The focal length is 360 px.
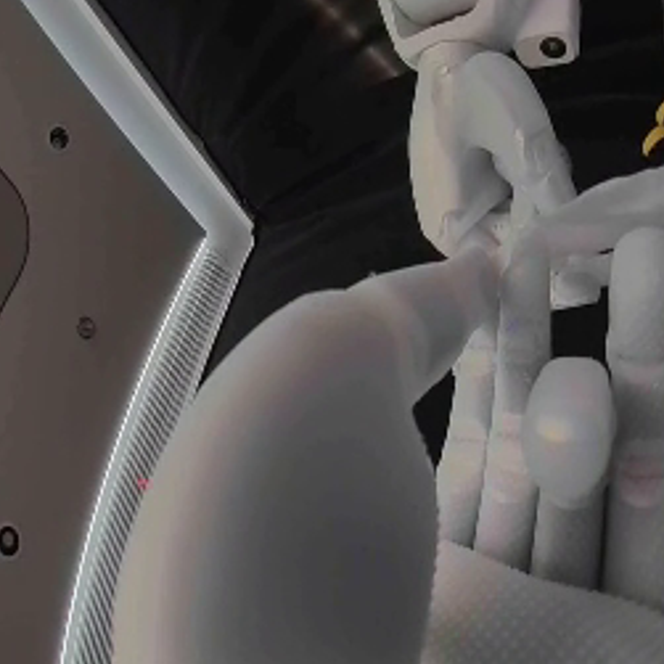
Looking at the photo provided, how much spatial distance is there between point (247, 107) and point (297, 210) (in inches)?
15.38

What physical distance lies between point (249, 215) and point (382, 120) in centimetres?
72.1

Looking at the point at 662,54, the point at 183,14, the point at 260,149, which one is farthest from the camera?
the point at 260,149

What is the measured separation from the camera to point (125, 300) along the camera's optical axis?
1201mm

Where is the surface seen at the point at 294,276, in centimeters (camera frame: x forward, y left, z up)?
(129.1, 13.4, 16.0)

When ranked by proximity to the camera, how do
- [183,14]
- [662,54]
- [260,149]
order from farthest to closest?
[260,149] > [183,14] > [662,54]

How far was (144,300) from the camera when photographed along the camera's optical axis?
1.257 m

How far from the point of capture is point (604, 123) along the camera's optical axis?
2.336 feet

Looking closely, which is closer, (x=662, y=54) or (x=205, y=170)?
(x=662, y=54)

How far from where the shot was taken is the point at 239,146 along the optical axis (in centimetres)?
143.8

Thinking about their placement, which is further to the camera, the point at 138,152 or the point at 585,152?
the point at 138,152

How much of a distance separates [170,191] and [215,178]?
221 mm

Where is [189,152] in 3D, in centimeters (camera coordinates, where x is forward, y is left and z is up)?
(139.8, 60.2, 59.5)

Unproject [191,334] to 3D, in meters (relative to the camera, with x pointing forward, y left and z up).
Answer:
(1.414, 0.567, -0.001)

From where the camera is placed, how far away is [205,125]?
1.405m

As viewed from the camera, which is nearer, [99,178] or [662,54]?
[662,54]

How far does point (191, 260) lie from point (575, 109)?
140.3cm

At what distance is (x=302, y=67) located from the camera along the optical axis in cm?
115.6

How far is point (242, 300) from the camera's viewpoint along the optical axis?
1490mm

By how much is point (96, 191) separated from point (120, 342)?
16.82 inches

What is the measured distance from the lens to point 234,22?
1091 millimetres

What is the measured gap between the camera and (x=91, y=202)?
1.104 metres

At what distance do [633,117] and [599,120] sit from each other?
0.095 m
